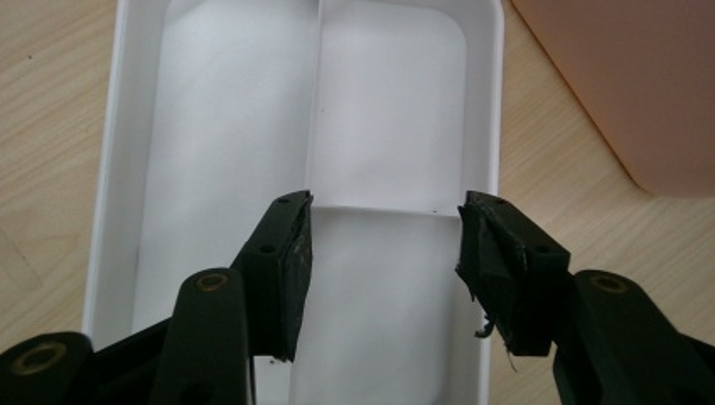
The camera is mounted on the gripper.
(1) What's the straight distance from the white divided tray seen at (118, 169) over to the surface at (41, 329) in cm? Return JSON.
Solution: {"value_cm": 8.2}
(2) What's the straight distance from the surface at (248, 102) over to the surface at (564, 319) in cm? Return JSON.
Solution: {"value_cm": 15.4}
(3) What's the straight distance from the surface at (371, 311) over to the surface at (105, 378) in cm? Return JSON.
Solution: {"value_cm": 12.3}
